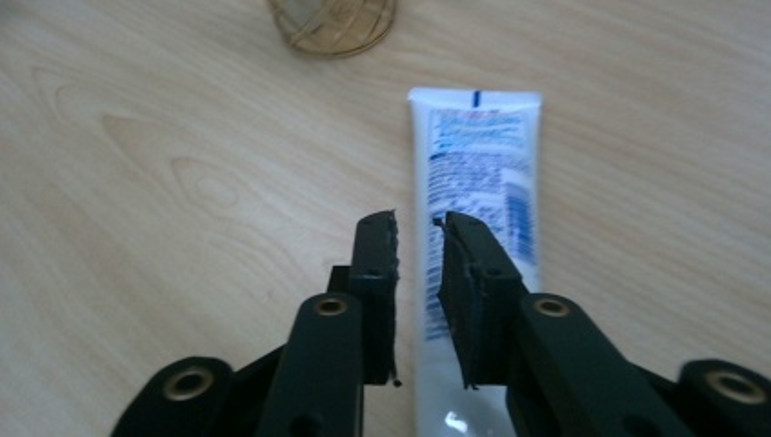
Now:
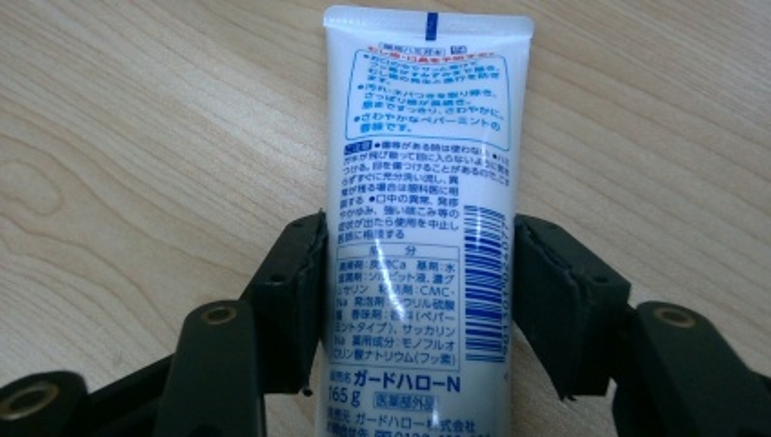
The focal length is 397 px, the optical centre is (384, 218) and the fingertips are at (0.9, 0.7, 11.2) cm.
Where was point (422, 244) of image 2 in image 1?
[481, 200]
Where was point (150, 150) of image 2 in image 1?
[295, 170]
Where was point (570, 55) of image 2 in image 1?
[568, 117]
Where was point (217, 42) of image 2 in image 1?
[339, 110]
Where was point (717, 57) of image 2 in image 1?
[665, 117]
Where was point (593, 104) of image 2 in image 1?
[586, 145]
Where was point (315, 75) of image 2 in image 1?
[402, 128]
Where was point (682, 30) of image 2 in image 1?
[641, 102]
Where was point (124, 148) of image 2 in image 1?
[279, 169]
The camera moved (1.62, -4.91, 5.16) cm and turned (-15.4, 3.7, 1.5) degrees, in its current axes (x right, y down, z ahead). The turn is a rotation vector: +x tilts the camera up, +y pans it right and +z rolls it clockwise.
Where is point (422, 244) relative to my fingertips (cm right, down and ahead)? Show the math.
In image 1: (481, 200)
Lens distortion: small
With the camera's turn undone = (481, 200) rotated by (15.4, -3.7, -1.5) degrees = (456, 88)
Shift in y = 88 - 244 = -156 px
Pixels from centre = 88 - 218 = -130 px
Depth = (focal length · move down - pixels from centre · move ahead) / shift = (397 · (-4.91) - (-130) · 5.16) / (-156) = (-1949.27 - (-670.8)) / (-156) = -1278.47 / (-156) = 8.2 cm
Right of the camera = (x - centre x) · depth / focal length = (422 - 384) · 8.2 / 397 = 0.8 cm
Down from the camera = (y - centre y) · depth / focal length = (244 - 218) · 8.2 / 397 = 0.5 cm
Offset = (right, down, depth) - fingertips = (0.8, 0.5, 8.2) - (0.9, 0.7, 11.2) = (-0.1, -0.2, -3.0) cm
Is that point where the fingertips would close? maybe
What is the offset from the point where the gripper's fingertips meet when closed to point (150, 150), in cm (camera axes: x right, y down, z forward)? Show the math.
In image 1: (295, 170)
Lens distortion: small
With the camera's turn undone = (295, 170) rotated by (15.4, -3.7, -1.5) degrees = (257, 56)
Shift in x = 257 - 150 = 107 px
Pixels from centre = 257 - 384 = -127 px
Depth = (focal length · move right - pixels from centre · move ahead) / shift = (397 · 1.62 - (-127) · 5.16) / 107 = (643.14 - (-655.32)) / 107 = 1298.46 / 107 = 12.1 cm
Right of the camera = (x - centre x) · depth / focal length = (150 - 384) · 12.1 / 397 = -7.1 cm
Down from the camera = (y - centre y) · depth / focal length = (150 - 218) · 12.1 / 397 = -2.1 cm
Offset = (right, down, depth) - fingertips = (-7.1, -2.1, 12.1) - (0.9, 0.7, 11.2) = (-8.0, -2.8, 0.9) cm
Is that point where the fingertips would close? no
